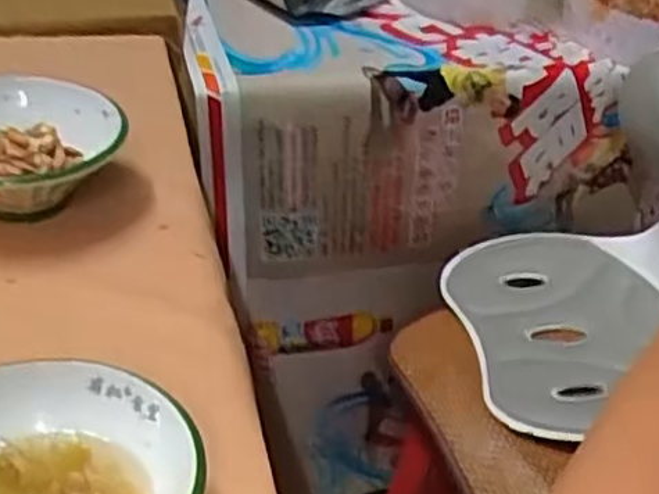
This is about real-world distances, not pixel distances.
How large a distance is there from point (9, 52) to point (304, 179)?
1.302 feet

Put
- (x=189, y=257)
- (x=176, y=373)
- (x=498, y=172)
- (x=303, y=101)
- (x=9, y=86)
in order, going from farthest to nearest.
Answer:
(x=498, y=172) → (x=303, y=101) → (x=9, y=86) → (x=189, y=257) → (x=176, y=373)

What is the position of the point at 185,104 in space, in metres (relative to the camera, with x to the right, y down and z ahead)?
(-0.159, -0.158, 1.041)

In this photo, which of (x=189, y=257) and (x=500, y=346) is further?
(x=500, y=346)

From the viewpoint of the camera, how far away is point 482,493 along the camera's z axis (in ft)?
2.85

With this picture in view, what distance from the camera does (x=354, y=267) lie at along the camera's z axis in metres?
1.16

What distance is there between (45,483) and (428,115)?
642 millimetres

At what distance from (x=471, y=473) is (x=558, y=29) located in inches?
24.09

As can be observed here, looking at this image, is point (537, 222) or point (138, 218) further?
point (537, 222)

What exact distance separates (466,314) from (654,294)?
0.24m

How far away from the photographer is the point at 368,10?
47.24 inches

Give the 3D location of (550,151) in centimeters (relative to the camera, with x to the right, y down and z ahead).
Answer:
(27.8, -12.0, 113.5)

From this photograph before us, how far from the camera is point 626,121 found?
3.732 ft

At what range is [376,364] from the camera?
4.137ft

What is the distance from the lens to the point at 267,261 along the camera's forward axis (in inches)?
44.24

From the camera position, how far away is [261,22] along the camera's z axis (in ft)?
3.87

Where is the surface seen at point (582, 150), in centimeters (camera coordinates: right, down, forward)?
(32.2, -12.3, 114.6)

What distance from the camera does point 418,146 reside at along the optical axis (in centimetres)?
108.4

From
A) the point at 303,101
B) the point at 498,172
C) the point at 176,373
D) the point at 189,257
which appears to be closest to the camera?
the point at 176,373

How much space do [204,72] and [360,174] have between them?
0.21 meters

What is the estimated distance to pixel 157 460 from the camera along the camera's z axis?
579 millimetres

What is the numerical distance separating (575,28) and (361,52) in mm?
286

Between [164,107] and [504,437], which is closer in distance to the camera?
[504,437]
